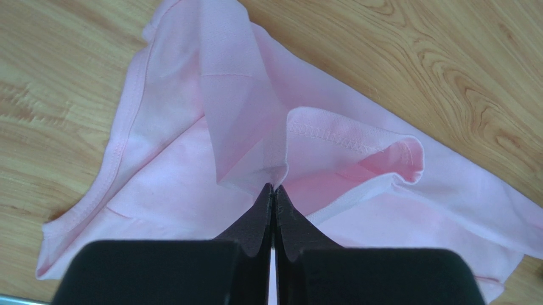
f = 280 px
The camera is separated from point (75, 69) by 200 millimeters.
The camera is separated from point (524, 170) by 359 millimeters.
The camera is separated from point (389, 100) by 275 millimeters.
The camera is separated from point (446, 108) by 296 millimeters.
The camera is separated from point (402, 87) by 274 millimeters.
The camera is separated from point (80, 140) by 215 millimeters.
